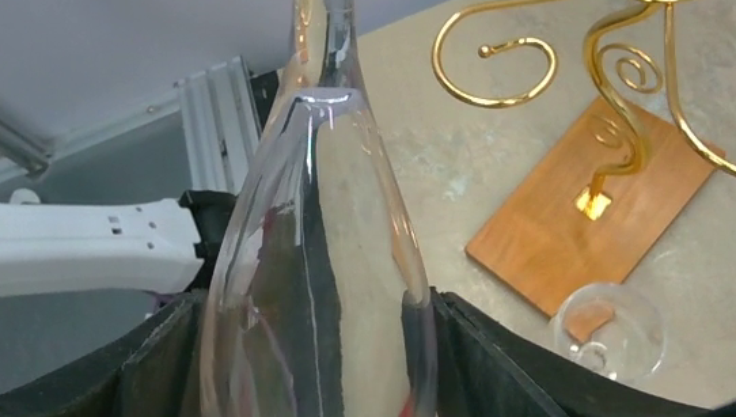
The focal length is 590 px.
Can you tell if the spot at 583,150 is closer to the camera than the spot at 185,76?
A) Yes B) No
A)
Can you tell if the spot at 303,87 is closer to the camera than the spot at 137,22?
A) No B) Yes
B)
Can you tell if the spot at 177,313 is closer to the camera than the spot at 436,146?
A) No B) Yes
B)
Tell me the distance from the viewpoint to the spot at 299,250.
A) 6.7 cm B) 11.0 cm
B)
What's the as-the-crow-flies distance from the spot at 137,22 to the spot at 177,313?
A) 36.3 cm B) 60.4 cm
B)
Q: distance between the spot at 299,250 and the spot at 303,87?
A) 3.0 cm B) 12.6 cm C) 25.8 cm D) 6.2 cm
A)
